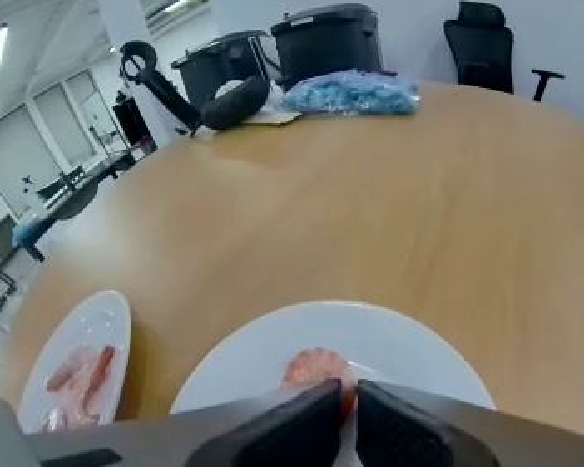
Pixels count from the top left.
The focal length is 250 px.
distance camera the point at (x=489, y=165)
(in inches) A rough figure will do. Spell it out.
=> eight inches
Which one is less deep in the scene, the point at (x=455, y=230) or the shrimp seen at (x=310, y=369)?
=> the shrimp seen at (x=310, y=369)
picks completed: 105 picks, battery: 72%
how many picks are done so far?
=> 105 picks have been completed.
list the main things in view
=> Gripper, plates, shrimp, table, black bins, office chair, blue plastic bag
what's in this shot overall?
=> A gripper is over a white plate holding a piece of shrimp on a round wooden table, with a second plate of shrimp to the left and an office-like room behind.
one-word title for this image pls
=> Shrimp
